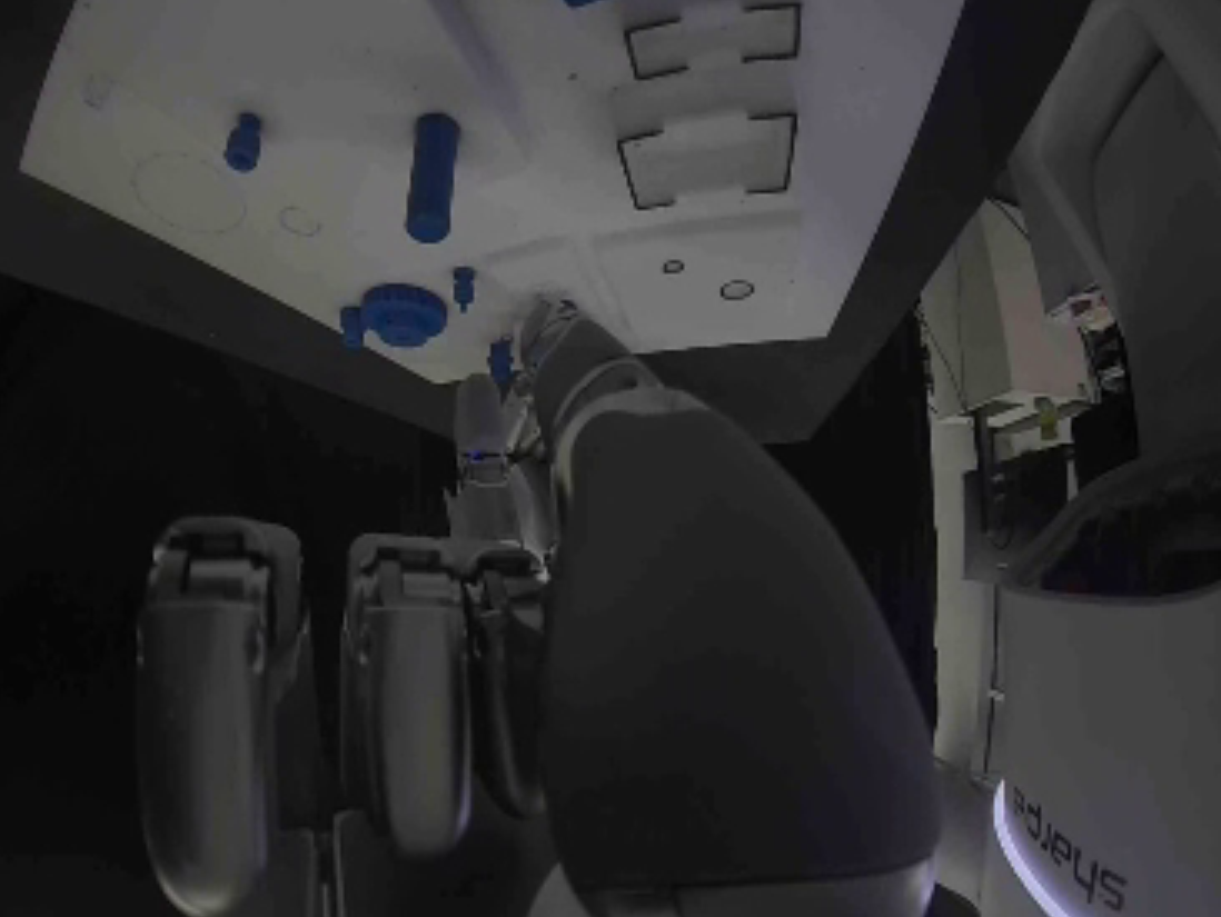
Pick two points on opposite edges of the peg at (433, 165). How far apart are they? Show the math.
Physical size ≈ 4.1 cm
Endpoints: (426, 242), (439, 116)
Size in the image = √((439 - 426)² + (242 - 116)²) = 127 px
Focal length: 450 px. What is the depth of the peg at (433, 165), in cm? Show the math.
Distance = focal length · physical size / size in the image = 450 · 4.1 / 127 = 14.5 cm
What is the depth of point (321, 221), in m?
0.203
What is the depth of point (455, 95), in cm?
13.1
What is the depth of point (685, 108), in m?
0.134
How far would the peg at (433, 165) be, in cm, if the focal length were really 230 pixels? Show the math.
Distance = focal length · physical size / size in the image = 230 · 4.1 / 127 = 7.4 cm
